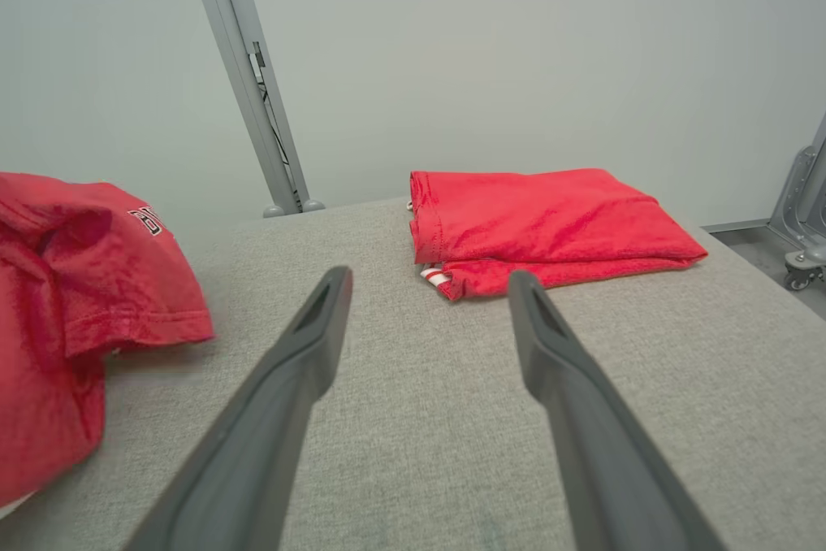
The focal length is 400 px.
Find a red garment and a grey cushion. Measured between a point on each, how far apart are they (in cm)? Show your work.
Red garment: pixel (564, 224), depth ~ 29.8 cm
Grey cushion: pixel (810, 452), depth ~ 17.6 cm
Gap in the image plane ~ 14.1 cm
Depth gap = 29.8 - 17.6 = 12.2 cm
Distance = sqrt(gap in the image plane**2 + depth gap**2) = sqrt(14.1**2 + 12.2**2) = 18.6 cm
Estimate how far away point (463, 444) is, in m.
0.192
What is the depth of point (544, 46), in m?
0.595
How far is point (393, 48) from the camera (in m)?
0.577
